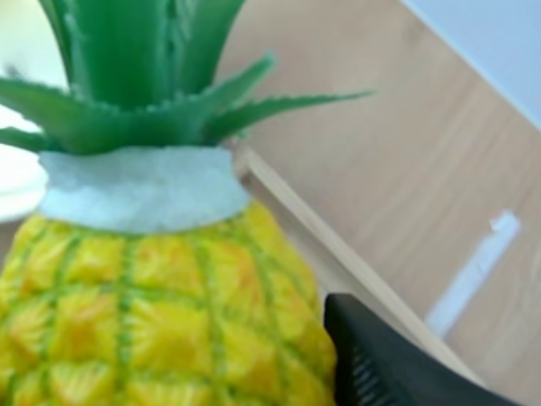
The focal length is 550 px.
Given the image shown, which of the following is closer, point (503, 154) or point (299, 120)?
point (299, 120)

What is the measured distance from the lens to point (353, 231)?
0.303 metres

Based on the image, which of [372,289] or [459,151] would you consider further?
[459,151]

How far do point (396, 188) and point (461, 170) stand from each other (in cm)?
4.5

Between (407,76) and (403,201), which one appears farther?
(407,76)

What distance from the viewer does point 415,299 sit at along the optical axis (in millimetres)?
301

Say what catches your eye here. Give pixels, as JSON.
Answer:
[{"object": "plastic pineapple", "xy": [160, 348]}]

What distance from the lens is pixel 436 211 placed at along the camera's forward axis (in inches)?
12.49

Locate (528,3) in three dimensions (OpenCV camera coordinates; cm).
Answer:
(13.2, -10.2, 27.9)

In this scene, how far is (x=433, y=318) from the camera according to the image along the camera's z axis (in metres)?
0.301

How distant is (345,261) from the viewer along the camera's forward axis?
0.273 meters

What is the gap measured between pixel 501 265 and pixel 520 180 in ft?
0.182

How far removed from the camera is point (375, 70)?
333 mm

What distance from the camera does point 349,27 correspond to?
0.337m

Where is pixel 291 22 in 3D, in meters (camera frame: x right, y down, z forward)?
(0.012, -0.109, 0.328)

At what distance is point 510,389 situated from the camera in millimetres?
300

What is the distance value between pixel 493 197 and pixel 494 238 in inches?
0.97
